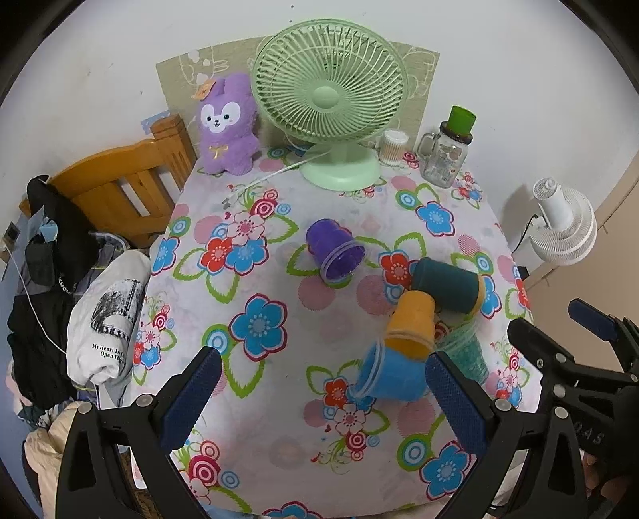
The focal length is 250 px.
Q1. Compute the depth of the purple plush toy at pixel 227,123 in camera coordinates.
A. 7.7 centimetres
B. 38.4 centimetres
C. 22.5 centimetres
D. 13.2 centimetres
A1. B.

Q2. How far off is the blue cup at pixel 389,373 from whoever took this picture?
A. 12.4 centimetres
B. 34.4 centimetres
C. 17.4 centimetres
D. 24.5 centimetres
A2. D.

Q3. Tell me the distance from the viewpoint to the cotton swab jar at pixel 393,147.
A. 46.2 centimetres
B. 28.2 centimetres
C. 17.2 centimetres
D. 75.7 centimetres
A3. A.

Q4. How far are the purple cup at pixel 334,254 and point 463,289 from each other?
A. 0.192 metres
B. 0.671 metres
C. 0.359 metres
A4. A.

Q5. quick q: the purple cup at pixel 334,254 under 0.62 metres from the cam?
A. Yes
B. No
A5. A.

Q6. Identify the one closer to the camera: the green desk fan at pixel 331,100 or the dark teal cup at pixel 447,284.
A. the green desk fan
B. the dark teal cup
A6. A.

